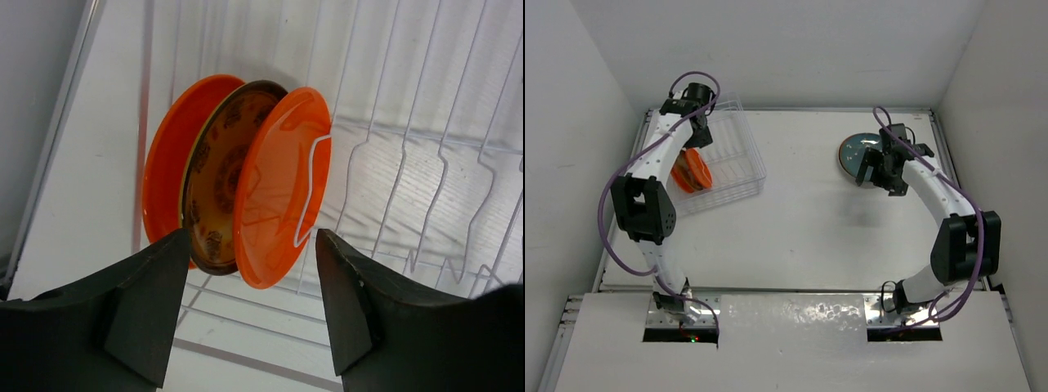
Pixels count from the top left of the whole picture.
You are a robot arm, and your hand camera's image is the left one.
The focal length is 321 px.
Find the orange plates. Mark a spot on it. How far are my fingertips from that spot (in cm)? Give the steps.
Where the fingertips would meet: pixel (251, 235), depth: about 14.9 cm
Orange plates: pixel (273, 205), depth: about 22.6 cm
Forward = object depth - fingertip depth = 22.6 - 14.9 = 7.7 cm
Right of the fingertips: about 1.3 cm
Down from the fingertips: about -1.3 cm
Distance = sqrt(forward^2 + right^2 + down^2) = sqrt(7.7^2 + 1.3^2 + (-1.3)^2) = 7.9 cm
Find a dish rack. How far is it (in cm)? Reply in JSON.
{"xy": [424, 163], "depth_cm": 28.6}
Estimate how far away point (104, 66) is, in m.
0.330
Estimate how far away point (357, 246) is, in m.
0.316
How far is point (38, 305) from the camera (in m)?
0.060
